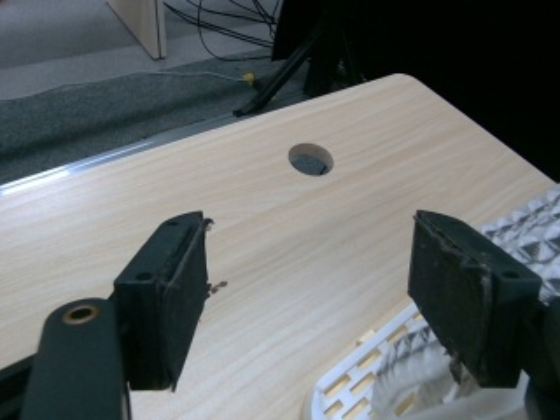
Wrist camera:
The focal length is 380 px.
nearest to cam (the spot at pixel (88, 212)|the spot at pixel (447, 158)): The spot at pixel (88, 212).
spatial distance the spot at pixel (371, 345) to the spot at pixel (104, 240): 0.22 m.
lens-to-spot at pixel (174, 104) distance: 1.39 m.
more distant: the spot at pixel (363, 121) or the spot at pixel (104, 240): The spot at pixel (363, 121).
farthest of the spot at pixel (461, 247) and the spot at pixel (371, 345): The spot at pixel (371, 345).
